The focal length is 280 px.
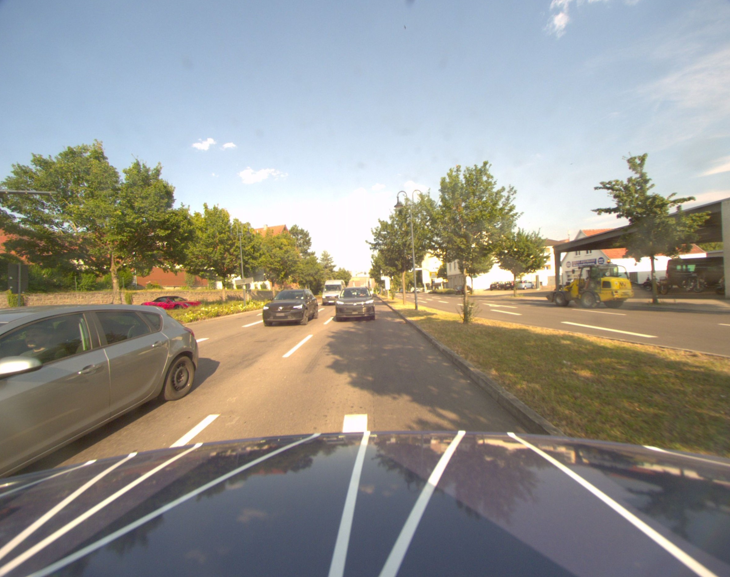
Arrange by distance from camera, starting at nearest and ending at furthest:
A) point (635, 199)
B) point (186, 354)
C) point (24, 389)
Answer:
point (24, 389) < point (186, 354) < point (635, 199)

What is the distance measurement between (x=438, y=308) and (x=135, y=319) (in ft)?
59.1

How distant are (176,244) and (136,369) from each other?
12836 millimetres

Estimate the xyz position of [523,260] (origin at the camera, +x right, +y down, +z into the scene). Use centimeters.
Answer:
(1609, -281, 2824)

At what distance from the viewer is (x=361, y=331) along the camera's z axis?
10.6 meters

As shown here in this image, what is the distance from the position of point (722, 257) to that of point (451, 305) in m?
14.4

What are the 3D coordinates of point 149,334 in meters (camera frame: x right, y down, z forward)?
(-2.91, 0.62, 3.80)

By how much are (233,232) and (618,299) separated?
2525 centimetres

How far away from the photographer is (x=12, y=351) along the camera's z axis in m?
2.42

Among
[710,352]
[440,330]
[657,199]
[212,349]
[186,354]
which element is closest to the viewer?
[186,354]

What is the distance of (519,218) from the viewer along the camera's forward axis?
8362 mm

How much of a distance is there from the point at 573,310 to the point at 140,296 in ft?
111

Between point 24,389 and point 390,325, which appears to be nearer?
point 24,389

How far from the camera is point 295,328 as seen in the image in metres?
12.3

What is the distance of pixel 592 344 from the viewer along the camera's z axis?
6.55m

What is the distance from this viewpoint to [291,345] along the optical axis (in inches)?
336

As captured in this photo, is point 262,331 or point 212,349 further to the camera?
point 262,331

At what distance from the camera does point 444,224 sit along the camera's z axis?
8.34 metres

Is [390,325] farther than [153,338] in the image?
Yes

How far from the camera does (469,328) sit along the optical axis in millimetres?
9650

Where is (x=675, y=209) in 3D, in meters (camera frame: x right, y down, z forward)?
(15.52, -3.95, 13.92)

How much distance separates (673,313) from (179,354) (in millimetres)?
18295

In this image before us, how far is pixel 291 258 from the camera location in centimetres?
3238
